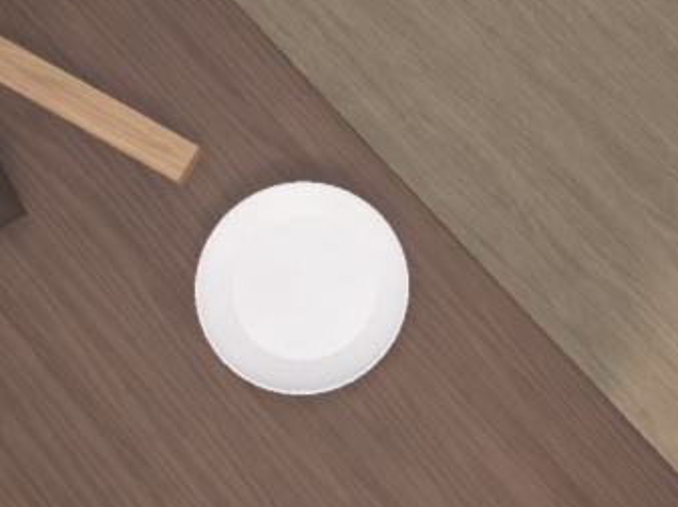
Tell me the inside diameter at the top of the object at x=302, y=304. 14.2 centimeters
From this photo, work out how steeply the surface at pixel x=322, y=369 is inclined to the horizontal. 27 deg
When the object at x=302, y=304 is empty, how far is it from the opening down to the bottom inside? 1.2 centimeters
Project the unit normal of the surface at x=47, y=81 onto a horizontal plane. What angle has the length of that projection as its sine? 0 deg
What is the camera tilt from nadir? 9 deg
